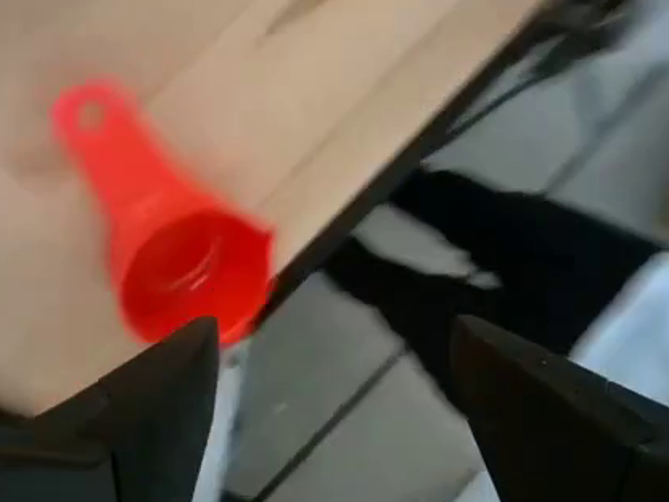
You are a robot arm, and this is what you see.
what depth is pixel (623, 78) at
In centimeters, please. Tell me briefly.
The distance from the camera to pixel (623, 78) is 147.1 cm.
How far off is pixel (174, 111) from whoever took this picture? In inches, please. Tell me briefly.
From the viewpoint of this photo, pixel (174, 111) is 9.9 in away.
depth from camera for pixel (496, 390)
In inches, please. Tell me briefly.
The z-distance from the camera to pixel (496, 390) is 3.5 in.
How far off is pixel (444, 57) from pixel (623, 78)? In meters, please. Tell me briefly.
The distance separating pixel (623, 78) and pixel (444, 57) is roughly 1.388 m.
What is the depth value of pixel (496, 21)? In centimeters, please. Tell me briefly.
From where the picture was taken, pixel (496, 21) is about 34.3 cm away.
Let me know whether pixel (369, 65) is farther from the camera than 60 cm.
No.
